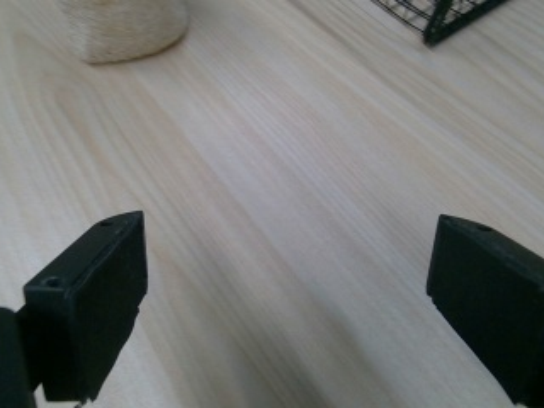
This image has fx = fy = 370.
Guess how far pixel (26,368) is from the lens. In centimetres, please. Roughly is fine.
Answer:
Depth: 5 centimetres.
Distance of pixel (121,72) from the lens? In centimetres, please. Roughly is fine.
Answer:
Maybe 19 centimetres.
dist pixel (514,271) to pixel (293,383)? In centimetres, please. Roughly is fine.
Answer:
My estimate is 8 centimetres.
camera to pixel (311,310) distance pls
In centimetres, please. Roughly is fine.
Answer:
It's 14 centimetres away.
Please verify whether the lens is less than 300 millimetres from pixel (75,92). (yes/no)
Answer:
Yes
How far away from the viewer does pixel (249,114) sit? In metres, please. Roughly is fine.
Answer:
Approximately 0.18 metres.
